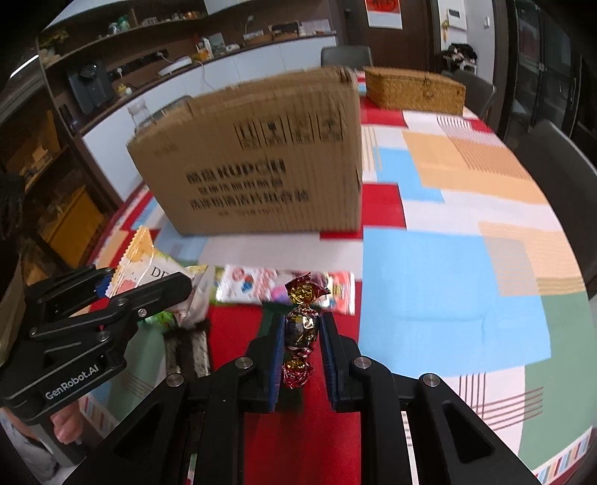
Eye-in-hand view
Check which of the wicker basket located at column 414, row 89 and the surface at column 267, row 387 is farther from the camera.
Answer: wicker basket located at column 414, row 89
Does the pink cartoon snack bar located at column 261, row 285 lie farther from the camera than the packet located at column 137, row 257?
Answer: yes
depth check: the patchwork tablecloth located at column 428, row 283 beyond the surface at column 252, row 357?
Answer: yes
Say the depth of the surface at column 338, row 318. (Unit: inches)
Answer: 8
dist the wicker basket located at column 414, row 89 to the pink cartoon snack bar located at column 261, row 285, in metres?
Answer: 0.56
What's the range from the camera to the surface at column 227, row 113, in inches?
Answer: 6
